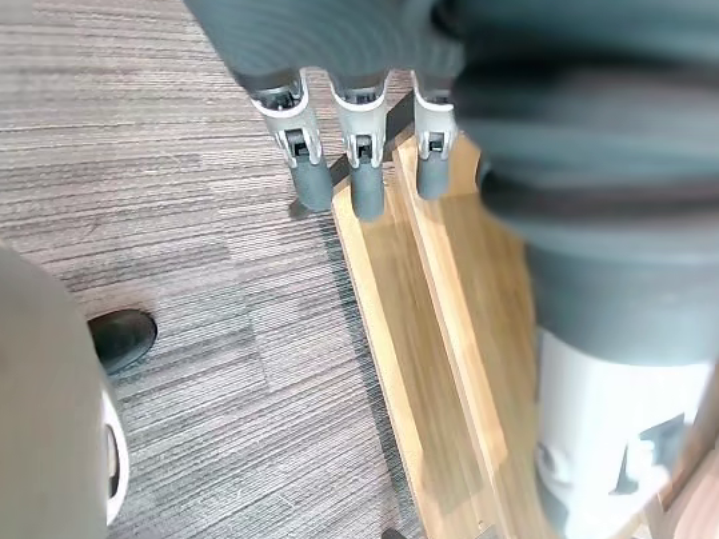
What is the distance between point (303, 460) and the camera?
1.900ft

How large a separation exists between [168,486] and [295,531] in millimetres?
183

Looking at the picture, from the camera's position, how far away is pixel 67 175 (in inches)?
19.67

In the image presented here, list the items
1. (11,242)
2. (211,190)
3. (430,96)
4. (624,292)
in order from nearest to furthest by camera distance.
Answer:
1. (624,292)
2. (430,96)
3. (11,242)
4. (211,190)

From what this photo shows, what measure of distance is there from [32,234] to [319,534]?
0.53 meters

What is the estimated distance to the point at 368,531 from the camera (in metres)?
0.61

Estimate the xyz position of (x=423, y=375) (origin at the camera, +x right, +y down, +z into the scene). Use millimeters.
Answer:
(92, 150, 566)

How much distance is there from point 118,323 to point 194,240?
5.23 inches

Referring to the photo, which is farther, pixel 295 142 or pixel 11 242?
pixel 11 242

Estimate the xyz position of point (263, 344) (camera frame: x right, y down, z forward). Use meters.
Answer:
(-0.133, 0.105, 0.573)

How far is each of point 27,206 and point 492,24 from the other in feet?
1.91

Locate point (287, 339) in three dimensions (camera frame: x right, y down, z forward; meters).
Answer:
(-0.102, 0.100, 0.588)

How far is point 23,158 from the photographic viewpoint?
1.587ft

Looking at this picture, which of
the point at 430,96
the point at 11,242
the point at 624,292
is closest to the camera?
the point at 624,292

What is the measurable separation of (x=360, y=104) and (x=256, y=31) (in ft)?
0.20

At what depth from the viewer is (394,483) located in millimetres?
640

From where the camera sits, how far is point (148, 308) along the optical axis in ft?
1.70

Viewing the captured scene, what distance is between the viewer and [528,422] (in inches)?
15.10

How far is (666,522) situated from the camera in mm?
236

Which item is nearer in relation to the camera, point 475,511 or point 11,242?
point 11,242

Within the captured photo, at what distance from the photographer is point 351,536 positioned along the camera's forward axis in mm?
597

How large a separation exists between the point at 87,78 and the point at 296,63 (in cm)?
57.8
